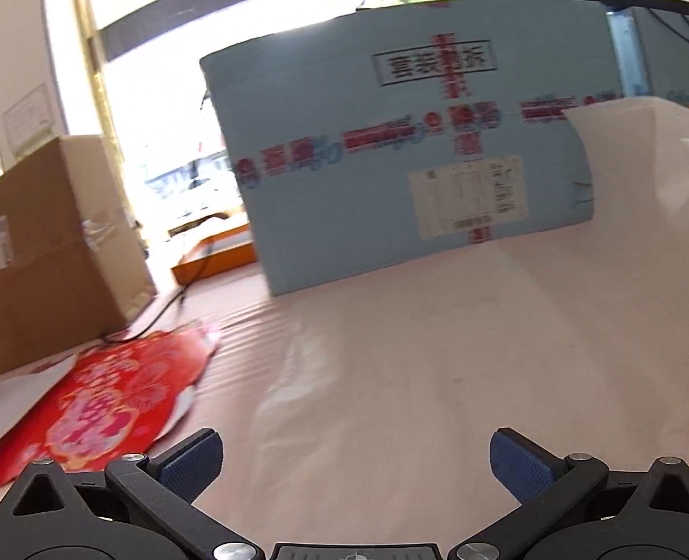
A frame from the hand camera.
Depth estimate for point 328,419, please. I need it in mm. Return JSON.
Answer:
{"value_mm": 233}
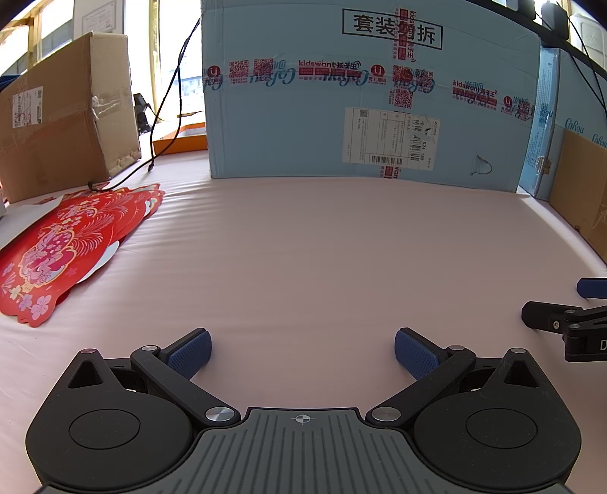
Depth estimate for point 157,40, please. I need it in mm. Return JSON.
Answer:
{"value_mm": 1378}
